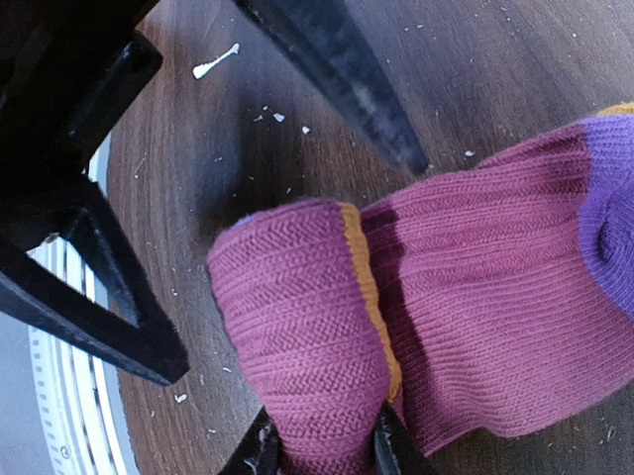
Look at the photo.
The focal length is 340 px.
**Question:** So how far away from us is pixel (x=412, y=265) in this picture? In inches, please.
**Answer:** about 3.5 inches

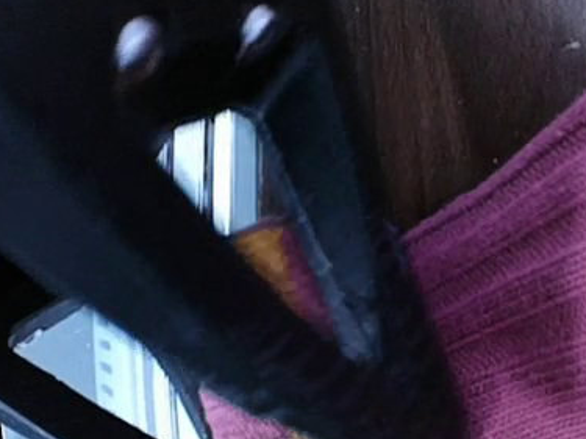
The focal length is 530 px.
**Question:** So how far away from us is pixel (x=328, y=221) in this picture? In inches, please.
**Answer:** about 3.0 inches

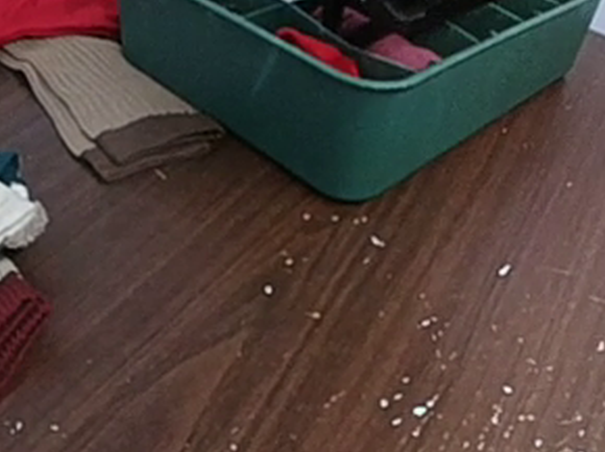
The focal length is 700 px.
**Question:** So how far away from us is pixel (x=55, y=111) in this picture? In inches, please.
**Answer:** about 16.1 inches

